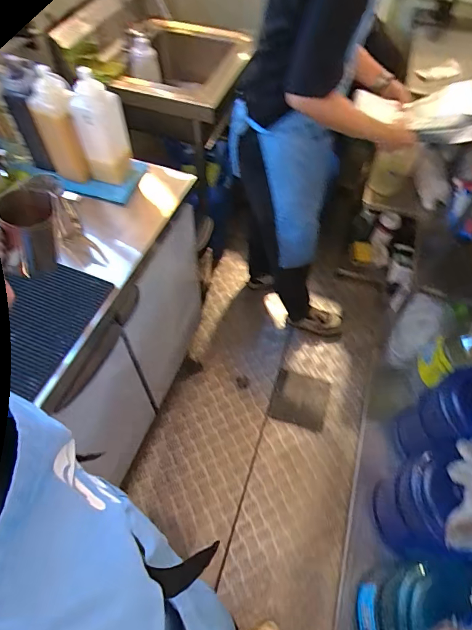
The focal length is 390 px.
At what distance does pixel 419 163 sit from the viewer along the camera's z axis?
1396mm

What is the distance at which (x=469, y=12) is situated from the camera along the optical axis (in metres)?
1.212

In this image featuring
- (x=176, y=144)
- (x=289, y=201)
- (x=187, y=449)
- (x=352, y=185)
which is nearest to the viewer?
(x=289, y=201)

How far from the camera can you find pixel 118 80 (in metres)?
1.081

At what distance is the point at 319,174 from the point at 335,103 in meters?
0.273

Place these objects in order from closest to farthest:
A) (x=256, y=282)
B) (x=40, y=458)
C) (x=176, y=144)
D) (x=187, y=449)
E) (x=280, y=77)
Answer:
(x=40, y=458)
(x=280, y=77)
(x=187, y=449)
(x=176, y=144)
(x=256, y=282)

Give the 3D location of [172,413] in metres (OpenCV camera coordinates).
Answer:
(-0.235, 0.367, 1.445)

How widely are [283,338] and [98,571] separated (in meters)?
1.480

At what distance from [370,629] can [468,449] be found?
0.546m

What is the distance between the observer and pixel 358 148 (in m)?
1.911

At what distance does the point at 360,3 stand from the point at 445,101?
12.27 inches

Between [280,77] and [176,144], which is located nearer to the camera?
[280,77]

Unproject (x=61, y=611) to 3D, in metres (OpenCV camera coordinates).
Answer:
(-0.085, 0.144, 0.189)

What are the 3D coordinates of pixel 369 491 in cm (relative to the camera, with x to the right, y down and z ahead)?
(46.6, 61.7, 136.0)

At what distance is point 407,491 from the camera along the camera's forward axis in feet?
3.503

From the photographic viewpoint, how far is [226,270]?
5.973 ft

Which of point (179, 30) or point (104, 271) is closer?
point (104, 271)

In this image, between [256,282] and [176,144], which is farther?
[256,282]

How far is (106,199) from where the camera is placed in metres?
0.885

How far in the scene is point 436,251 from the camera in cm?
148.9

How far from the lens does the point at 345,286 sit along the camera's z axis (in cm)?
178.0

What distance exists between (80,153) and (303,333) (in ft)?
3.629

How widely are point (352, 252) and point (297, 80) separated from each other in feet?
3.426
